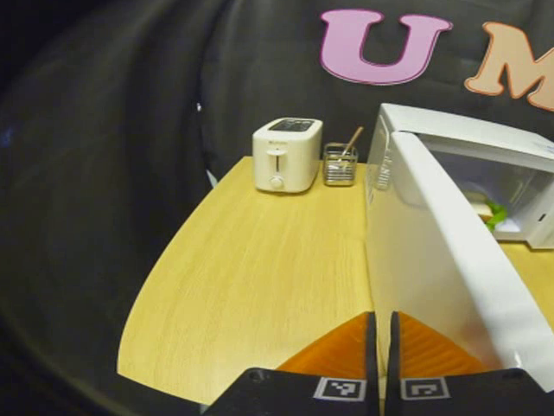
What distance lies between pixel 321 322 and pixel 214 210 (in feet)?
1.103

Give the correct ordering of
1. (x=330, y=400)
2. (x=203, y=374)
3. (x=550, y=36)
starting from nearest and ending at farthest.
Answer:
(x=330, y=400), (x=203, y=374), (x=550, y=36)

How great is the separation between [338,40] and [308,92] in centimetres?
17.9

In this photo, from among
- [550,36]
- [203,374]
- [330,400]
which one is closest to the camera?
[330,400]

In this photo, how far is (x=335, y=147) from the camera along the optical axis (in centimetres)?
67.2

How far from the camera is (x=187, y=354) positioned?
0.290 m

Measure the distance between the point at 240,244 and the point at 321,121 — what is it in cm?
41.5

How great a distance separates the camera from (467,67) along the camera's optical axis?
1.623ft

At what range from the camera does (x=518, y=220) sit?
1.324 ft

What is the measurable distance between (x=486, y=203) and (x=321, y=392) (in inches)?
20.47

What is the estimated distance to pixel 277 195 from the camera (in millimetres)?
615

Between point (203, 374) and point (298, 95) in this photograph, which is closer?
point (203, 374)

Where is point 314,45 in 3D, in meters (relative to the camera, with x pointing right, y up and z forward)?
(0.051, 0.477, 0.608)

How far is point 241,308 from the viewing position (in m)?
0.353

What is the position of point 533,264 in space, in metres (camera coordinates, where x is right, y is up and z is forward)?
(0.496, -0.134, 0.360)

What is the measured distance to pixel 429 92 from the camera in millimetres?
579

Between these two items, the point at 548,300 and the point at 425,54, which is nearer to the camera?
the point at 548,300

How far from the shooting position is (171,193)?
0.734 meters

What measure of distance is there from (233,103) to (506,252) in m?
0.799

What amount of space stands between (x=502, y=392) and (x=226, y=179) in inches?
26.97

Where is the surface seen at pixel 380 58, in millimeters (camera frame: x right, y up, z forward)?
(222, 436, 572)

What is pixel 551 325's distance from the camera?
0.244 meters

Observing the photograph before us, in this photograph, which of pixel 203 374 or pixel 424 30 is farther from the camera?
pixel 424 30
